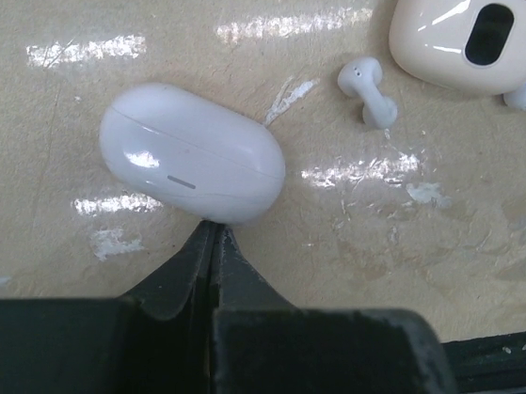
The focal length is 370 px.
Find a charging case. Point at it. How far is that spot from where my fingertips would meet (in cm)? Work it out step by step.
Where the fingertips would meet: at (215, 231), depth ≈ 14.8 cm
Charging case: at (186, 151), depth ≈ 12.1 cm
Forward = object depth - fingertip depth = 12.1 - 14.8 = -2.7 cm
Right of the fingertips ≈ -0.8 cm
Down from the fingertips ≈ -3.1 cm
Total distance = √(forward² + right² + down²) = √((-2.7)² + (-0.8)² + (-3.1)²) = 4.2 cm
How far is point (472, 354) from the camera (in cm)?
16.8
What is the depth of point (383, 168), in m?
0.149
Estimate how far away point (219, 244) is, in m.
0.114
